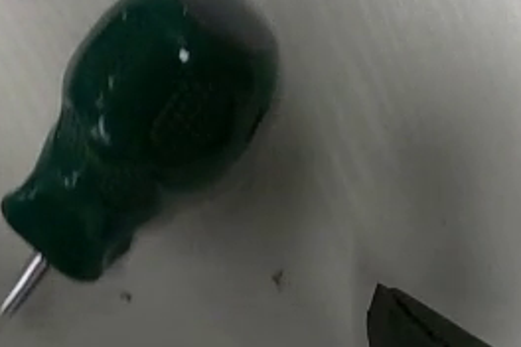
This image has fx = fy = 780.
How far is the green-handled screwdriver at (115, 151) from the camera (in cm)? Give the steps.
Actual size ~ 2.8 cm
Opposite edges: (60, 108), (184, 206)
Size in the image = sqrt((184 - 60)**2 + (206 - 108)**2) = 158 px
Depth = focal length * actual size / size in the image = 780 * 2.8 / 158 = 13.8 cm
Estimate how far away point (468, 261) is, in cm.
15.1
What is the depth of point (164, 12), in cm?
12.3
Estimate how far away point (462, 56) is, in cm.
13.9
